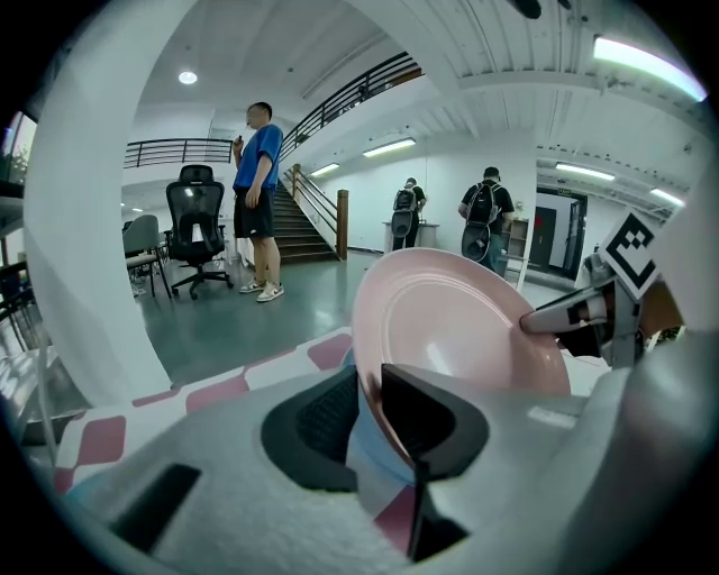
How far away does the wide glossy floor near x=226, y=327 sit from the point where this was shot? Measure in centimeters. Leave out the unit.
87.3

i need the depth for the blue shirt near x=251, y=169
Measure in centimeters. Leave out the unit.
94.4

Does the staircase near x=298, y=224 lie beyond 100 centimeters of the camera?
yes

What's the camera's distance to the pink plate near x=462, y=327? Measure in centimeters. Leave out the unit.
14.7

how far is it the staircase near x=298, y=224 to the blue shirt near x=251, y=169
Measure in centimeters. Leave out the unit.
235.0

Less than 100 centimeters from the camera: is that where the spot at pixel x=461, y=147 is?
no

